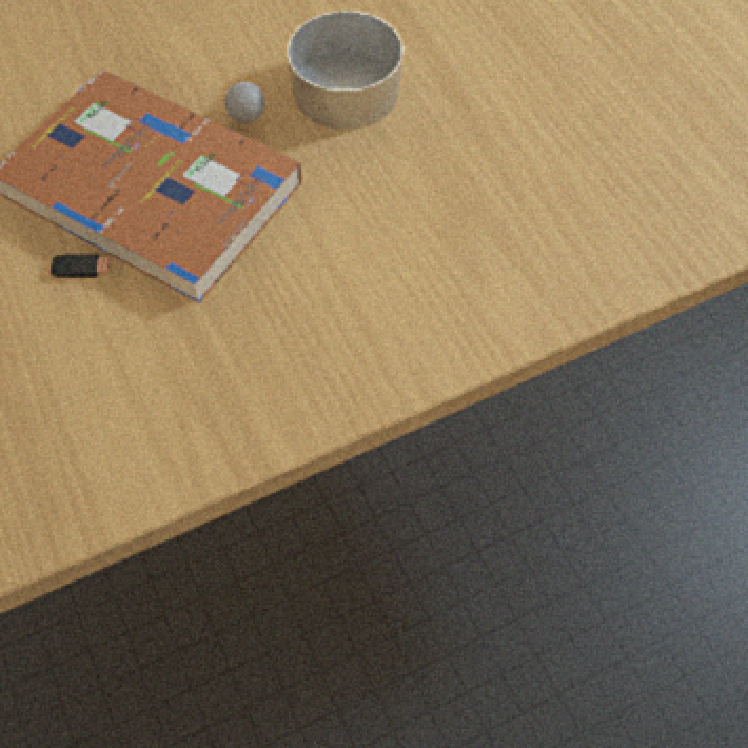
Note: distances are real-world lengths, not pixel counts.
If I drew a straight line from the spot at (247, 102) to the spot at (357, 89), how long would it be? 10.3 cm
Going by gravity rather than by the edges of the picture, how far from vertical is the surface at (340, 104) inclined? 2°
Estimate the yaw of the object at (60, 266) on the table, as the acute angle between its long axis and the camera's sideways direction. 2°
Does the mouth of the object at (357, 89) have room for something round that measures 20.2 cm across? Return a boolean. false
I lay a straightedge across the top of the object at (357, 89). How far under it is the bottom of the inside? 4.7 cm
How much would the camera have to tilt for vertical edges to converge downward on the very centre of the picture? 30°
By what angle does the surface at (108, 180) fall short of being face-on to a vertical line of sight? 0°
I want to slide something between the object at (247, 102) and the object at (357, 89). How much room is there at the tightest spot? 2.9 cm
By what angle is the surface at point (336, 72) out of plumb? 90°
